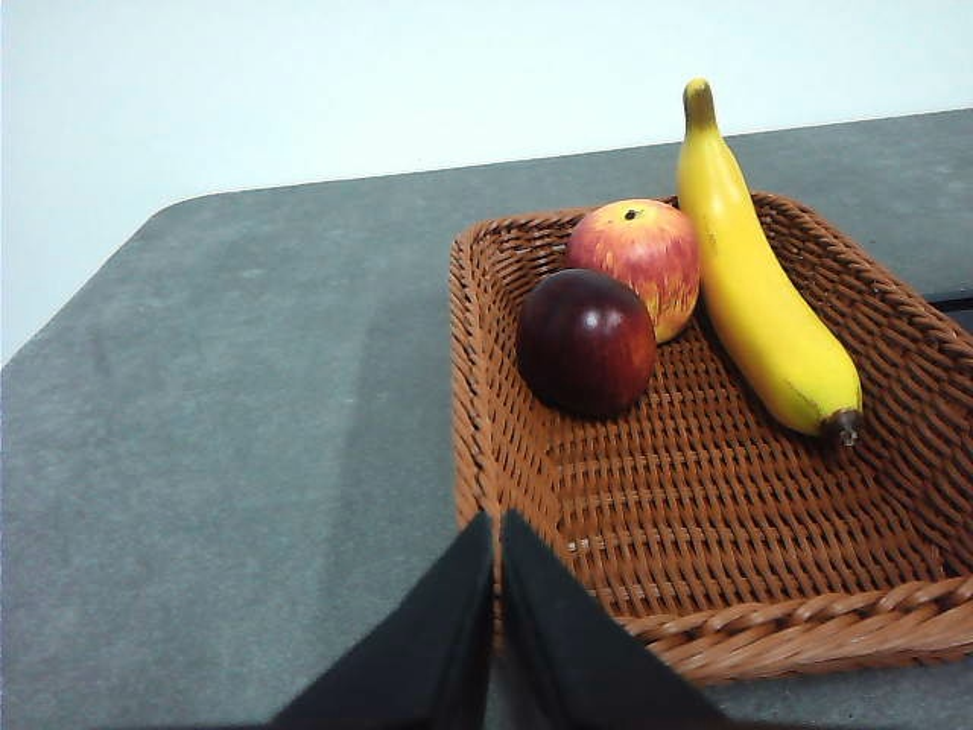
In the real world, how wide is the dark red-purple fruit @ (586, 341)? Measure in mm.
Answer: 62mm
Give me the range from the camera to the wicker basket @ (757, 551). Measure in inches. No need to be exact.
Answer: 10in
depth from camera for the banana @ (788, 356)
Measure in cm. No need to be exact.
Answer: 29cm
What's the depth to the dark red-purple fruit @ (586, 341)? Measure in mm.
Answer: 293mm
